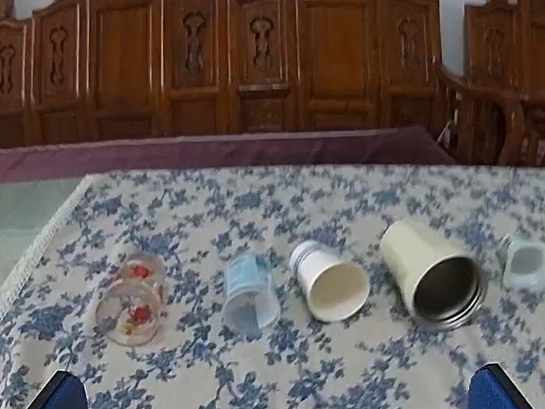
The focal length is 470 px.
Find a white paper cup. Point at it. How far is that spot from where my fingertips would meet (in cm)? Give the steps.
Where the fingertips would meet: pixel (278, 361), depth ≈ 13.1 cm
White paper cup: pixel (333, 284), depth ≈ 49.5 cm
Forward = object depth - fingertip depth = 49.5 - 13.1 = 36.4 cm
Right of the fingertips ≈ 5.7 cm
Down from the fingertips ≈ 1.3 cm
Straight-line distance = sqrt(forward^2 + right^2 + down^2) = sqrt(36.4^2 + 5.7^2 + 1.3^2) = 36.9 cm
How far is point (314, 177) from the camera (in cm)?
86.4
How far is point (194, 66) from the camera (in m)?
1.461
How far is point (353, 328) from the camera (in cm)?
49.7
